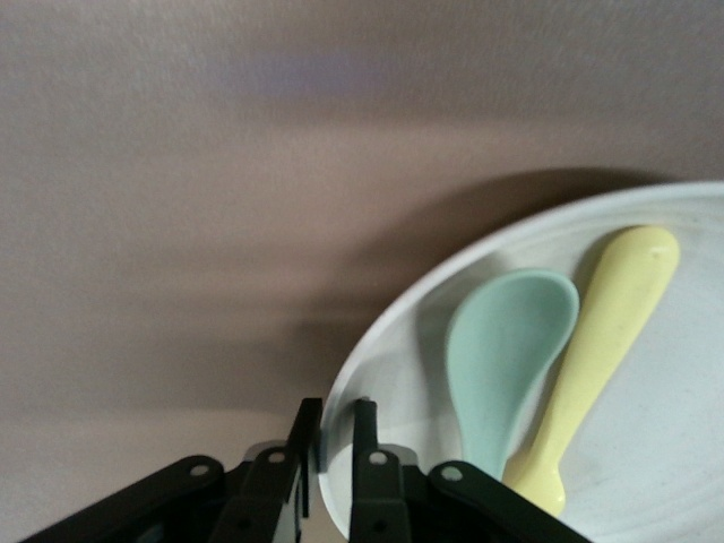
Guess how far the fork located at x=600, y=352 is from the lens. Answer in a sentence.
The range from the camera to the fork located at x=600, y=352 is 143 mm.

Measure how far the fork located at x=600, y=352 and the plate located at x=385, y=362 are from each other. Answer in a sentence.
As the crow flies, the fork located at x=600, y=352 to the plate located at x=385, y=362 is 71 mm.

How far is the plate located at x=385, y=362 from where the picture was taken? Answer in a sentence.
The camera's distance to the plate located at x=385, y=362 comes out to 151 mm.

